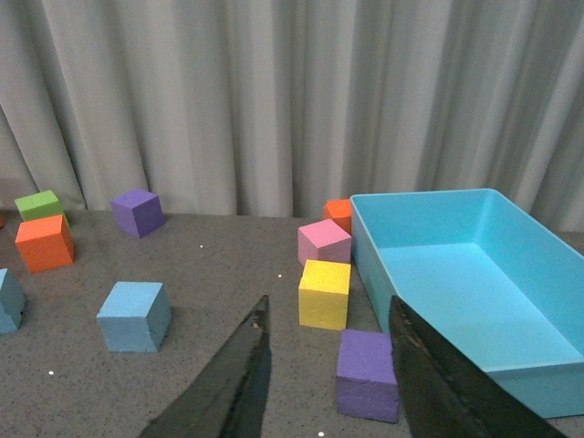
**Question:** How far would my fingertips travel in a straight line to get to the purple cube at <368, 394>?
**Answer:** 0.285 metres

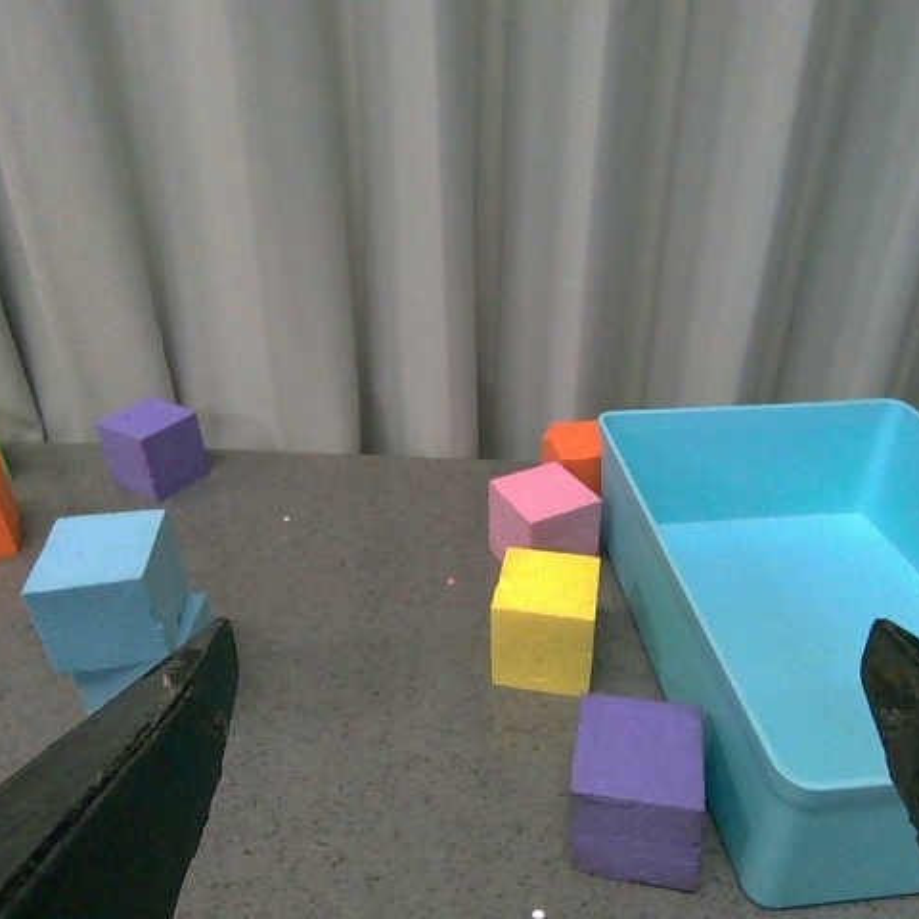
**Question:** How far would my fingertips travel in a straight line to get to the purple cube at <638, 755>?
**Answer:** 0.281 metres

